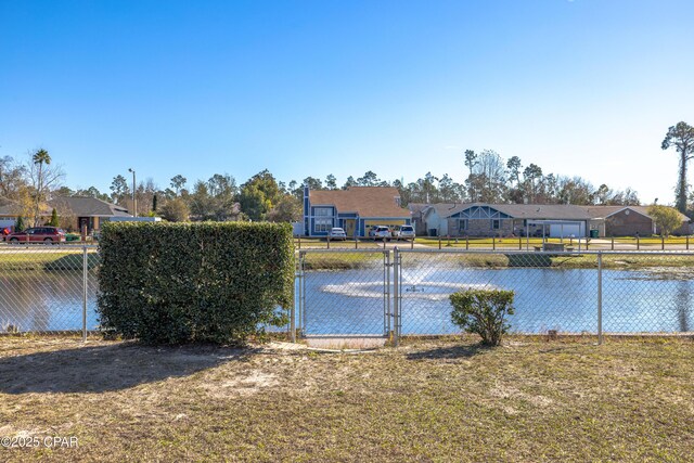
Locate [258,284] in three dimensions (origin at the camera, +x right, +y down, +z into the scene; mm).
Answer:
(-1181, 710, 6660)

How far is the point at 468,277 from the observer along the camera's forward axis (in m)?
21.6

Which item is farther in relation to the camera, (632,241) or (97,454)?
(632,241)

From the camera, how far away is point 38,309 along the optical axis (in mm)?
14250

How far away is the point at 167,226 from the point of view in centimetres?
668

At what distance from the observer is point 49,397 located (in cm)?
479

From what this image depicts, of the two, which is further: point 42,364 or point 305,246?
point 305,246

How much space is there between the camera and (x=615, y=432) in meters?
3.92

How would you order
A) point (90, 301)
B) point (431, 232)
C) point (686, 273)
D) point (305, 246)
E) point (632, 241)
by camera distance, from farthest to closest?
point (431, 232)
point (632, 241)
point (305, 246)
point (686, 273)
point (90, 301)

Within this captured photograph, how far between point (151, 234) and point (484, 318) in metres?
4.68

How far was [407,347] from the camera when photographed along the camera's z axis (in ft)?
23.3

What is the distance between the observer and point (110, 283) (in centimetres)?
670

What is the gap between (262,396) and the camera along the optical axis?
4.86 meters

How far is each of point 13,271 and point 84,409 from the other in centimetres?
2193

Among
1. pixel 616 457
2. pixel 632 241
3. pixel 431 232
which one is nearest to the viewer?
pixel 616 457

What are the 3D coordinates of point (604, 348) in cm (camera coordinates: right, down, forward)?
(353, 160, 683)

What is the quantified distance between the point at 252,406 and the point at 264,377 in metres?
0.94

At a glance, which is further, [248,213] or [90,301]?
[248,213]

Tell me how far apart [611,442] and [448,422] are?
120cm

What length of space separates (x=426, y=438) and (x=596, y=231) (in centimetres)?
5969

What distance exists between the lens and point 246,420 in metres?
4.20

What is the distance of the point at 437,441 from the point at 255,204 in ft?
208

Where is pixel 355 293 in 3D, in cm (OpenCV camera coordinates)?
(29, 222, 1791)
